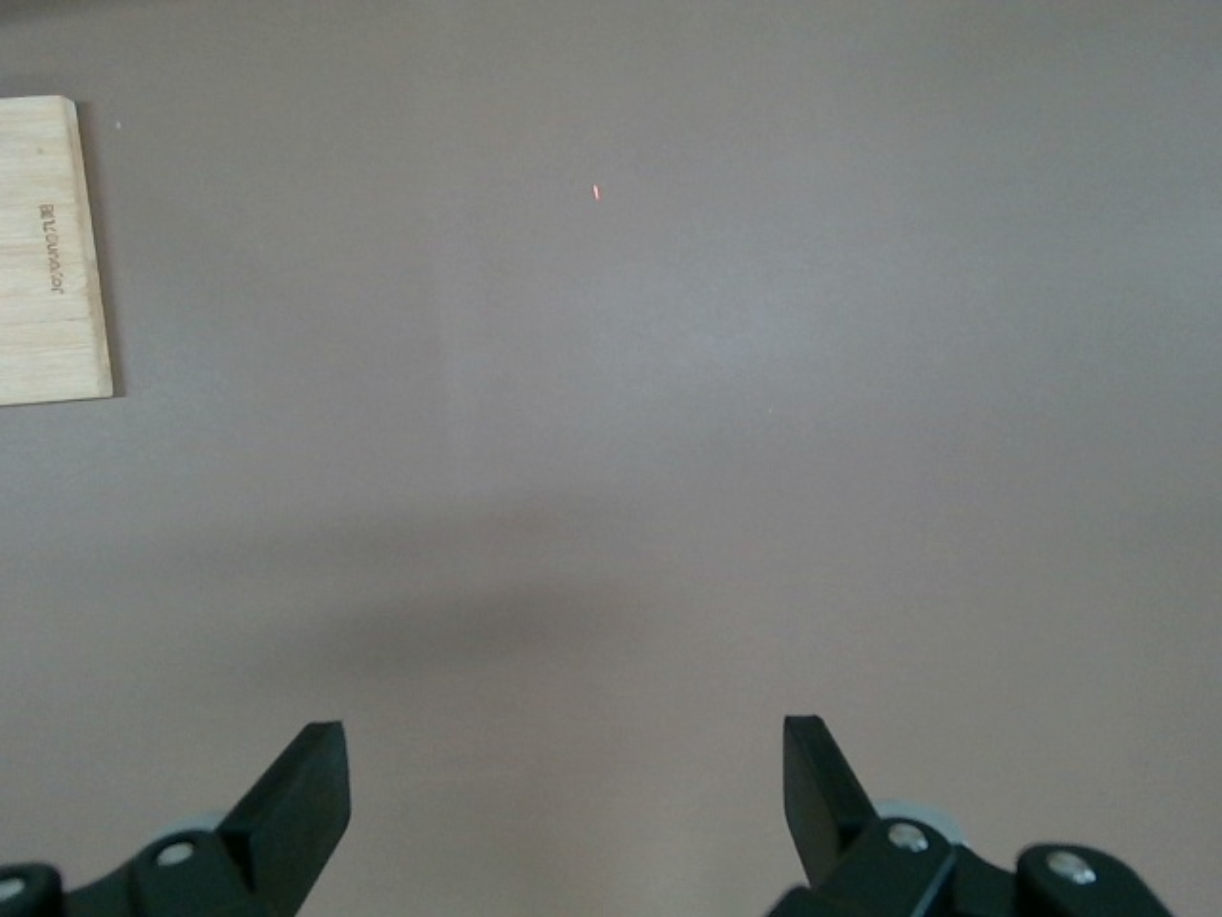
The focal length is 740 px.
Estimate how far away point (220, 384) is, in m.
0.62
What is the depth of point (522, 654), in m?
0.64
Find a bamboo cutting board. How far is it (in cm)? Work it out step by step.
Position in the image: (52, 329)
Edges: (56, 98), (56, 400)
Size in the image = 400 - 98 = 302 px
Actual size: about 24.3 cm
Depth = focal length * actual size / size in the image = 740 * 24.3 / 302 = 59.5 cm
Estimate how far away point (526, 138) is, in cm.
60.6
